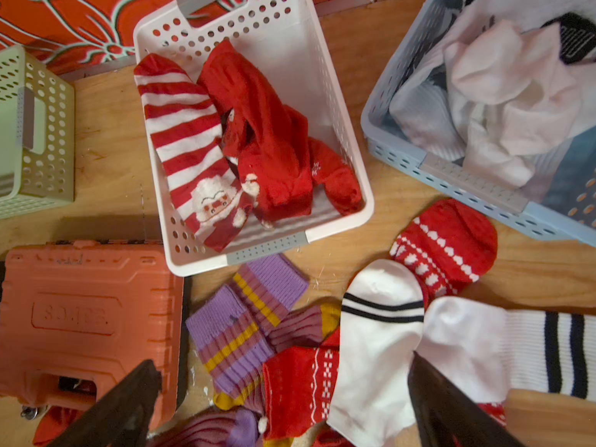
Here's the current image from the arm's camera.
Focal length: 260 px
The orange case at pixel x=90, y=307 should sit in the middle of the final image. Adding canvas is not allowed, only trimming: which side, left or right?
right
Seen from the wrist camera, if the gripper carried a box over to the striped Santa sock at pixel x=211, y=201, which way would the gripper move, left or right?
left
